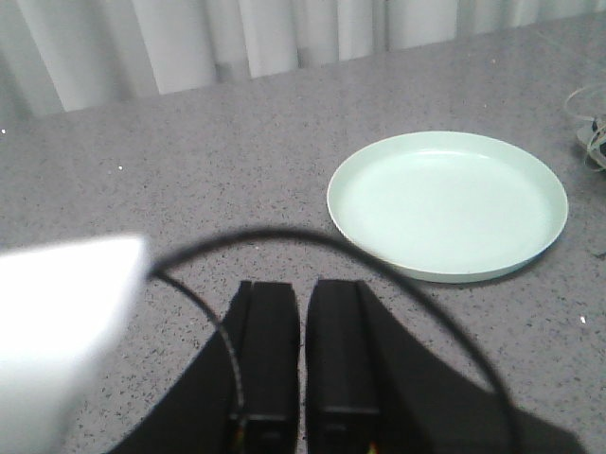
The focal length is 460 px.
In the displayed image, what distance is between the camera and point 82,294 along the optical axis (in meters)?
0.098

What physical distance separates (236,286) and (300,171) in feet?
0.508

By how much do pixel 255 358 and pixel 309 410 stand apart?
13 millimetres

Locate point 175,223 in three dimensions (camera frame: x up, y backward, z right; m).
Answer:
(-0.016, -0.421, -0.116)

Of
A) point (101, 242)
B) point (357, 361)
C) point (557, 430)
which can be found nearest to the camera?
point (557, 430)

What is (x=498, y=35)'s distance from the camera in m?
0.677

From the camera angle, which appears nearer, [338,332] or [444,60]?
[338,332]

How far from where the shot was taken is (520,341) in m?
0.287

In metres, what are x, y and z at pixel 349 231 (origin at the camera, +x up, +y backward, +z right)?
(-0.020, -0.371, 0.037)

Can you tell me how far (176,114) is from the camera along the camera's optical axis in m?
0.599

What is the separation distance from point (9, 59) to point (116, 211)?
36.4 centimetres

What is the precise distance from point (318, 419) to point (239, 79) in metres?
0.667

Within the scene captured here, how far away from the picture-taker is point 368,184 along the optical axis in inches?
16.69

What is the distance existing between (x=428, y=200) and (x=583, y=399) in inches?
7.34

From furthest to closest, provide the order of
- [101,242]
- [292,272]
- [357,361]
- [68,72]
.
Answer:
1. [68,72]
2. [101,242]
3. [292,272]
4. [357,361]

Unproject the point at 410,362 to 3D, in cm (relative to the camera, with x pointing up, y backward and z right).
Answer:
(-2.6, -7.9, 1.8)

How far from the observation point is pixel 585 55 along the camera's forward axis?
0.593m

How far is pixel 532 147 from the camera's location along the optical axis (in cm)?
44.7

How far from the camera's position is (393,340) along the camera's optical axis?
0.086m

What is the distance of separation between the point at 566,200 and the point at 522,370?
0.462 feet

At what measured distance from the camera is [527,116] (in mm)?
493

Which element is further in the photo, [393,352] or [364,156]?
[364,156]

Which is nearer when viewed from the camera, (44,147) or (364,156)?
(364,156)
